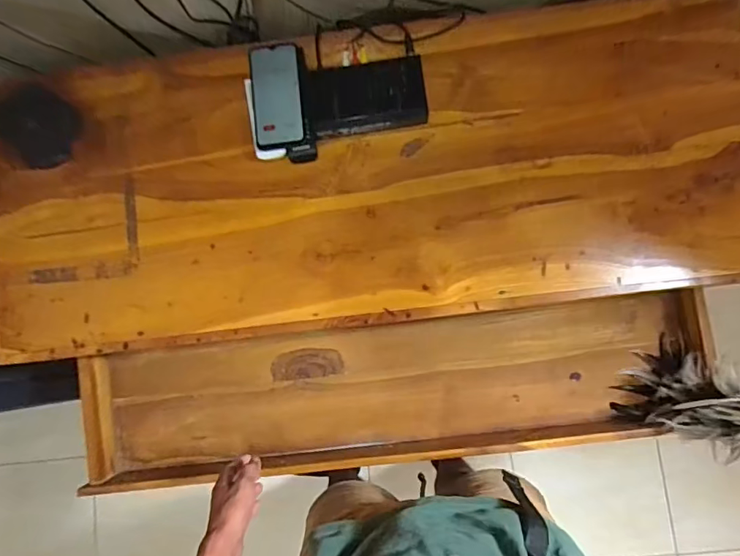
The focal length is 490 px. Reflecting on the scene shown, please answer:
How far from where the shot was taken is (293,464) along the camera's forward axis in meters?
0.79

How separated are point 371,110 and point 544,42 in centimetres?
28.3

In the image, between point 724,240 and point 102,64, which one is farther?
point 102,64

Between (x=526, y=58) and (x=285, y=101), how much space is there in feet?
1.21

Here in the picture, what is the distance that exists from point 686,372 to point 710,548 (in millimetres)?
988

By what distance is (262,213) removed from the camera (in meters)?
0.73

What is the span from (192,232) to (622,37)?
27.92 inches

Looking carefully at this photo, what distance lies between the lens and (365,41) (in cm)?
74.0

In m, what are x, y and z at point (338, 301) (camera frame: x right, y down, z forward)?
(-0.046, 0.035, 0.722)

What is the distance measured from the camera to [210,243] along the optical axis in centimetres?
74.4

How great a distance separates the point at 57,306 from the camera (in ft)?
2.44

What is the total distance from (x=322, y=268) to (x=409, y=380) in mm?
251

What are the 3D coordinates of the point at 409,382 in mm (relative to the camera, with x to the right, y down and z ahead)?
(66, 175, 820)

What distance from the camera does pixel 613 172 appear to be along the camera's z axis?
70.6 cm

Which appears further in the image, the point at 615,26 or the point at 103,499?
the point at 103,499

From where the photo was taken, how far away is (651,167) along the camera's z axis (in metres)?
0.71

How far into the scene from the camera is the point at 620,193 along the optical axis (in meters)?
0.70

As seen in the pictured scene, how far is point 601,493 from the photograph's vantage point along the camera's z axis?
1.38 meters

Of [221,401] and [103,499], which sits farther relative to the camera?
[103,499]

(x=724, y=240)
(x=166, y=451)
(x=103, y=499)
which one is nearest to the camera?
(x=724, y=240)

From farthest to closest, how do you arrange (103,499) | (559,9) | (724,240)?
(103,499), (559,9), (724,240)

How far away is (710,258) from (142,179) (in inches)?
33.40

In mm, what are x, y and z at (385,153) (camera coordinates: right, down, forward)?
(23, -185, 727)
